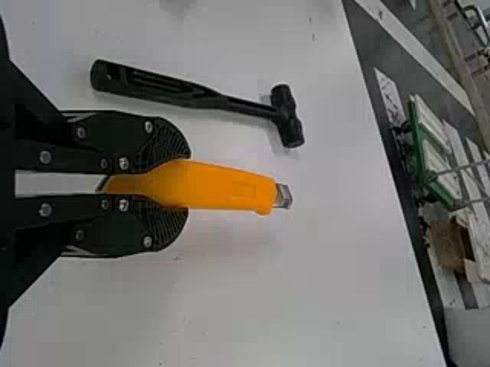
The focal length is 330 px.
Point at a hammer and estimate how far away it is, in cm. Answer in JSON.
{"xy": [120, 80], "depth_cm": 23.3}
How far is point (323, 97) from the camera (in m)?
0.476
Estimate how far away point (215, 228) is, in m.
0.264
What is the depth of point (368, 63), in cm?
291.0
